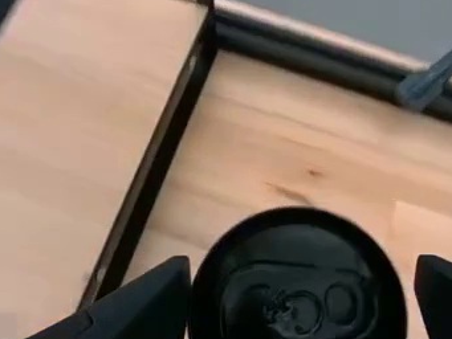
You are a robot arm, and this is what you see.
What's the depth to the tall pale black-topped can located at (292, 317)? Answer in centimeters.
It's roughly 10.0 centimeters from the lens.
How much do the fingers need to go left or right to get in line with the tall pale black-topped can located at (292, 317)? Answer in centimeters.
It's 0.5 centimeters to the left.
How far should the fingers shift up or down, in the wrist frame, to be in line with the tall pale black-topped can located at (292, 317)? Answer in centimeters.
Moving 0.6 centimeters down aligns it.
